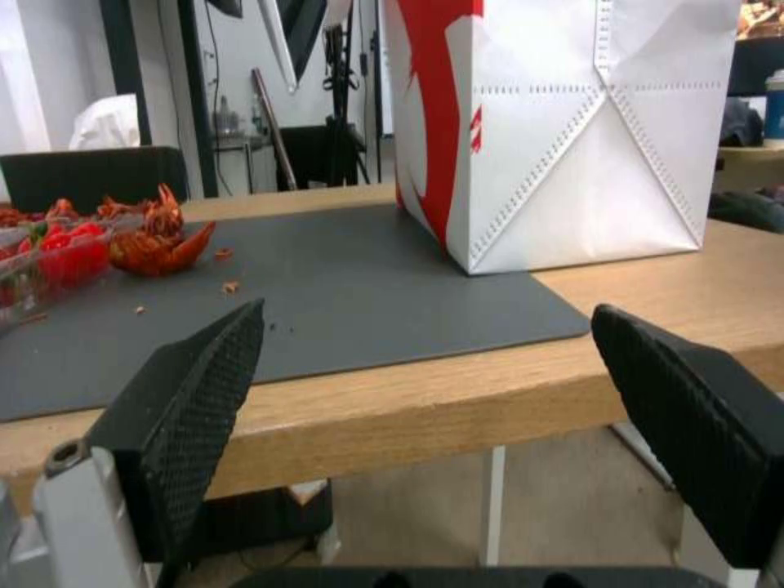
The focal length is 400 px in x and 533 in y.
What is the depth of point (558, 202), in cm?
28.4
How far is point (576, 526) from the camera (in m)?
1.109
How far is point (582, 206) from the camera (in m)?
0.287
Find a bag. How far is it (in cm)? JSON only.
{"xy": [572, 123], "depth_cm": 27.4}
